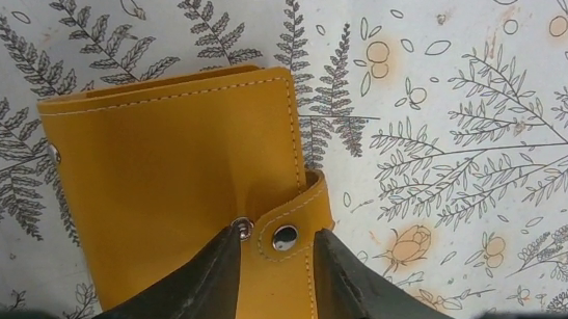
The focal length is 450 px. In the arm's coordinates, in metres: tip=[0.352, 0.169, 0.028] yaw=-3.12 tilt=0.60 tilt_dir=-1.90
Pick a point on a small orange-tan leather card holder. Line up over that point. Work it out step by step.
Small orange-tan leather card holder: pixel (178, 180)
Spot straight below the gripper: (272, 231)
Error right in the image ≈ -0.031 m
Error up in the image ≈ 0.021 m
Image right, in the arm's axes = (cos(yaw), sin(yaw)) = (cos(-3.12), sin(-3.12)) = (-1.000, -0.022)
Image up, in the arm's axes = (-sin(yaw), cos(yaw)) = (0.022, -1.000)
Move = error right · image right + error up · image up = -0.031 · (-1.000, -0.022) + 0.021 · (0.022, -1.000) = (0.031, -0.020) m
New position = tip + move = (0.352, 0.169) + (0.031, -0.020) = (0.383, 0.149) m
Distance to move = √(0.031² + (-0.020)²) = 0.037 m
Lined up before the move (within 0.02 m)? 0.037 ≥ 0.02, so no
